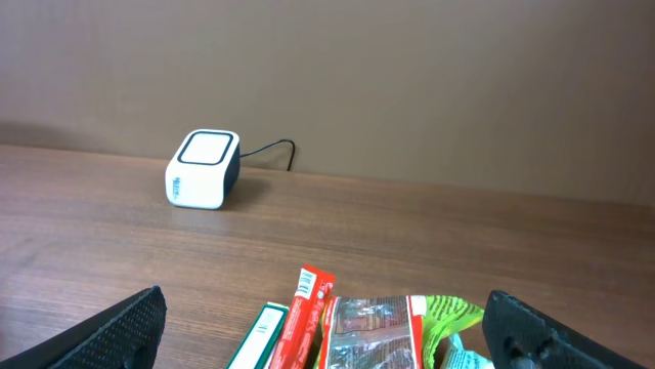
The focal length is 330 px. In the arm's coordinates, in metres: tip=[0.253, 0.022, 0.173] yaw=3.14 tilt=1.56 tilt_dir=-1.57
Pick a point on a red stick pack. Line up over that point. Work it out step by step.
Red stick pack: pixel (307, 308)
Going straight down, the gripper lands: below the picture
Error right in the picture ≈ -0.006 m
Error up in the picture ≈ 0.126 m
Picture right, in the arm's axes = (cos(yaw), sin(yaw)) = (cos(3.14), sin(3.14)) = (-1.000, 0.002)
Picture up, in the arm's axes = (-sin(yaw), cos(yaw)) = (-0.002, -1.000)
Move = error right * picture right + error up * picture up = -0.006 * (-1.000, 0.002) + 0.126 * (-0.002, -1.000) = (0.006, -0.126) m
Goal = tip + move = (0.253, 0.022) + (0.006, -0.126) = (0.259, -0.104) m
Length of the move = sqrt(0.006^2 + (-0.126)^2) = 0.126 m
Lined up before the move (within 0.02 m)? 0.126 >= 0.02, so no
